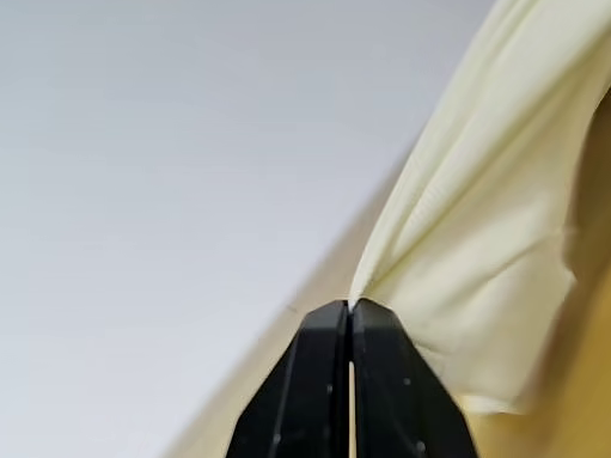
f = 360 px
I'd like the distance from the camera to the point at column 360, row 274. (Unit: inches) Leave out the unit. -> 4.0
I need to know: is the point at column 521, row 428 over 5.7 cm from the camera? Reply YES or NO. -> YES
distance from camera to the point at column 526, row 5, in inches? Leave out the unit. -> 4.2
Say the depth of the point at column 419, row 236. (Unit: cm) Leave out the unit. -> 9.7
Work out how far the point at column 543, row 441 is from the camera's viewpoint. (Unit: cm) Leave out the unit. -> 12.3
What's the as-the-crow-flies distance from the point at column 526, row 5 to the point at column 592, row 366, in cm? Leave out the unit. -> 12.5
